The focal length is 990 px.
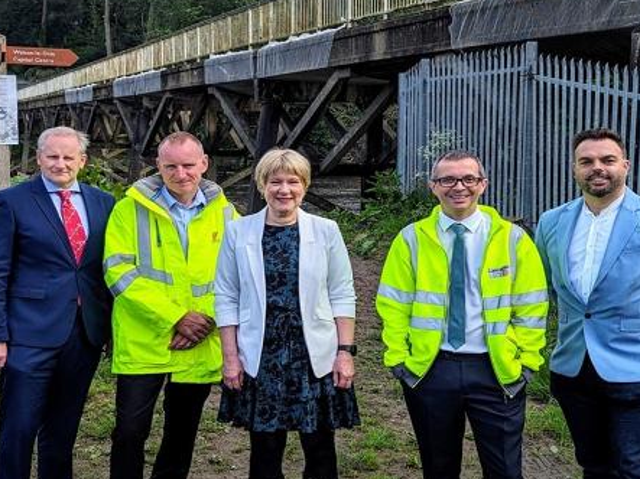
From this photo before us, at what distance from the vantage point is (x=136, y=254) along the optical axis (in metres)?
3.87

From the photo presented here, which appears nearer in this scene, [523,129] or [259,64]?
[523,129]

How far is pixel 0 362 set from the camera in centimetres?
380

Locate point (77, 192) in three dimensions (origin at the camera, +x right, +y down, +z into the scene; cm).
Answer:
(-100, -19, 406)

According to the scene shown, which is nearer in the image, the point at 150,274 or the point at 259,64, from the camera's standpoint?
the point at 150,274

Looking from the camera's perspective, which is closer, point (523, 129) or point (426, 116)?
point (523, 129)

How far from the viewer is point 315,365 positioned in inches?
142

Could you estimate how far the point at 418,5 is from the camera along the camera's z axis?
11273 mm

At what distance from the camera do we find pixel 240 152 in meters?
21.1

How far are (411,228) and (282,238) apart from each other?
1.56 ft

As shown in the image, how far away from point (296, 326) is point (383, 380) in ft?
9.46

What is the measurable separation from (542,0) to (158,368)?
6161 mm

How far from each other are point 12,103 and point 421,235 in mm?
6586

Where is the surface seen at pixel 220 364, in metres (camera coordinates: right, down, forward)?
(-0.39, 0.49, 3.88)

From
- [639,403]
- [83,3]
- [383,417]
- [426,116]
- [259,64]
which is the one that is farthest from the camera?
[83,3]

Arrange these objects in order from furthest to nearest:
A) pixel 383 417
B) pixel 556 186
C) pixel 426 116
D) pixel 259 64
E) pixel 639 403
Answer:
1. pixel 259 64
2. pixel 426 116
3. pixel 556 186
4. pixel 383 417
5. pixel 639 403

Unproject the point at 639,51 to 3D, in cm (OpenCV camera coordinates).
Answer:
(243, -144, 773)

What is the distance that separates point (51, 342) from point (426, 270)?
4.91 feet

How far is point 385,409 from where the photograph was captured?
5.84 meters

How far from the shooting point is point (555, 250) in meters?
3.67

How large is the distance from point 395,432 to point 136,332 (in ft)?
6.78

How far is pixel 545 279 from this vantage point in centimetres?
359

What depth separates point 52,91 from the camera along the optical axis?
3170cm
